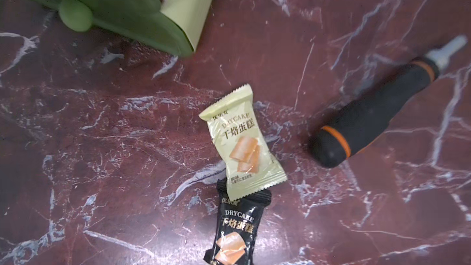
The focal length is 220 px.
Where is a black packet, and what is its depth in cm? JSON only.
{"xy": [240, 213], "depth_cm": 20.6}
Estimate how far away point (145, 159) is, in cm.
22.8
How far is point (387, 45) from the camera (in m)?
0.204
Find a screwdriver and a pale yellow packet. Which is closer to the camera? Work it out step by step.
Screwdriver: pixel (360, 121), depth ≈ 17.7 cm
Pale yellow packet: pixel (253, 168), depth ≈ 19.9 cm
Depths: 17.7 < 19.9
Closer: screwdriver
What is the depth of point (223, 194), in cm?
21.0
